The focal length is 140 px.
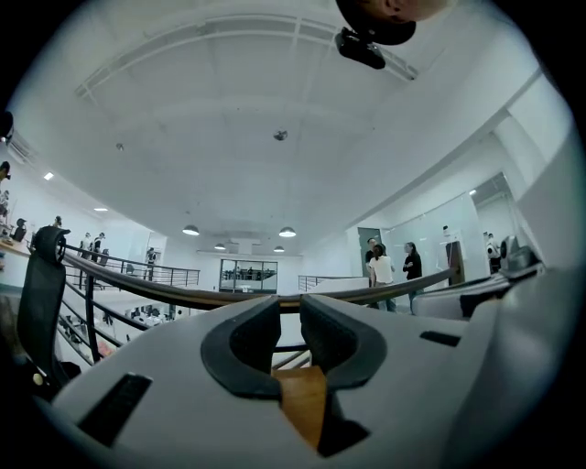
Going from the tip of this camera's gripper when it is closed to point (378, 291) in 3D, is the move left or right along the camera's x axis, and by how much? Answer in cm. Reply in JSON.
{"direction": "right", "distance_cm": 42.9}

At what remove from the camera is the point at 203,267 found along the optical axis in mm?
5811

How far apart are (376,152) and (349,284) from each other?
2441 millimetres

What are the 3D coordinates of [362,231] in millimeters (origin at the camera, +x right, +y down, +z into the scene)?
(2062, -25, 3766)

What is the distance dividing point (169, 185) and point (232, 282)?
16.619 ft

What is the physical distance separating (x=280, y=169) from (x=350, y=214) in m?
1.97

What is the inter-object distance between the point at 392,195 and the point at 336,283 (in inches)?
67.80

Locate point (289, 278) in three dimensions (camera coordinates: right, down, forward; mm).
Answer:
(-88, 2479, 7067)

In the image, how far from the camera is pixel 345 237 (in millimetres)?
3683

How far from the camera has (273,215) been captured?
497.2 cm

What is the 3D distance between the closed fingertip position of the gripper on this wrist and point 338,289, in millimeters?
2227

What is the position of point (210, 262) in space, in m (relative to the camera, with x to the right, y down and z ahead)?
(-3.917, 1.464, 6.016)

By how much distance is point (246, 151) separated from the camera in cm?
252.0

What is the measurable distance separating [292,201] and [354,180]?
77.39 inches

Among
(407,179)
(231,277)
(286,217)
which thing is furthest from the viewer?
(231,277)

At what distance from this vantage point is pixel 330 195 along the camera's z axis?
3961 mm

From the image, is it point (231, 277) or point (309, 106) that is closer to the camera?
point (309, 106)

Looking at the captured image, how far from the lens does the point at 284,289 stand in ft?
22.52

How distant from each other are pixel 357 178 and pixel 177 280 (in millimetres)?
7187

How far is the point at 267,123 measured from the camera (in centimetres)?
198.9

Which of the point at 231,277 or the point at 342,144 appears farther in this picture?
the point at 231,277

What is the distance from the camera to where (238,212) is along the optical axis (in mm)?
4615

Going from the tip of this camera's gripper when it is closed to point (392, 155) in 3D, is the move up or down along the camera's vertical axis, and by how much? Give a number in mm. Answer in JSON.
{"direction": "up", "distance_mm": 1344}

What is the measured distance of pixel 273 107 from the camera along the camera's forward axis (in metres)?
1.73

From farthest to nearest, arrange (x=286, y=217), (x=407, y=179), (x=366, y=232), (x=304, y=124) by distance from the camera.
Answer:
1. (x=286, y=217)
2. (x=366, y=232)
3. (x=304, y=124)
4. (x=407, y=179)

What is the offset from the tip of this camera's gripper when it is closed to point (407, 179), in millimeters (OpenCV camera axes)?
(1726, -832, 1513)

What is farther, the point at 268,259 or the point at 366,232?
the point at 268,259
